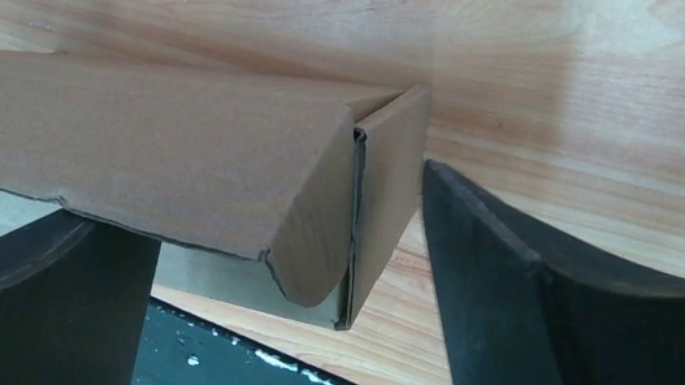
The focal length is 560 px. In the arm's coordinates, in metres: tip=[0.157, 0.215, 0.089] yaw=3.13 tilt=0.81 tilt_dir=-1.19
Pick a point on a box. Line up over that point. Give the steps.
Box: pixel (251, 167)
Going straight down, the gripper lands at: (355, 130)
Error right in the image ~ 0.011 m, after correcting for the viewing angle (in raw pixels, the point is left of the landing spot)
Error up in the image ~ 0.011 m, after correcting for the viewing angle (in raw pixels, the point is below the landing spot)
Image right, in the arm's axes = (cos(yaw), sin(yaw)) = (cos(3.13), sin(3.13)) = (-1.000, 0.012)
Image up, in the arm's axes = (-sin(yaw), cos(yaw)) = (-0.012, -1.000)
Move = error right * image right + error up * image up = 0.011 * (-1.000, 0.012) + 0.011 * (-0.012, -1.000) = (-0.011, -0.011) m
Target = tip + move = (0.157, 0.215) + (-0.011, -0.011) = (0.146, 0.204) m
Distance to move = sqrt((-0.011)**2 + (-0.011)**2) = 0.016 m
Already lined up (within 0.02 m)? 0.016 < 0.02, so yes
